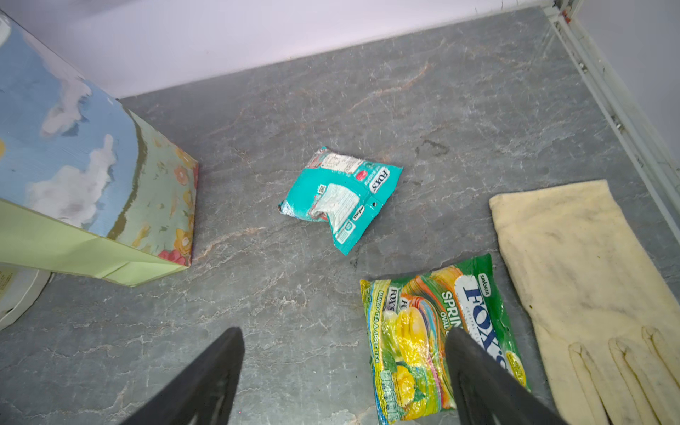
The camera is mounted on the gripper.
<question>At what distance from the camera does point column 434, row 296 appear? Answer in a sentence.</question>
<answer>It's roughly 25.6 centimeters from the lens.</answer>
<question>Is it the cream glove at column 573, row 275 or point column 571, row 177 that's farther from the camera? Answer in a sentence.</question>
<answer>Point column 571, row 177 is the farther one.</answer>
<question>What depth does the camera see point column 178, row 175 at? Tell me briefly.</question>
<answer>Roughly 39.1 centimeters from the viewpoint.</answer>
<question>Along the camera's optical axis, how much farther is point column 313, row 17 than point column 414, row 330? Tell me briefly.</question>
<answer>28.1 centimeters farther.</answer>
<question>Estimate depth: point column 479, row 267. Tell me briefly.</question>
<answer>Approximately 27.3 centimeters.</answer>
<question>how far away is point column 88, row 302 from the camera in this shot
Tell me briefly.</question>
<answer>Estimated at 40.2 centimeters.</answer>
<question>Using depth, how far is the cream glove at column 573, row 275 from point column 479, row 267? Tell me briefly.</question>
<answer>roughly 9.2 centimeters</answer>
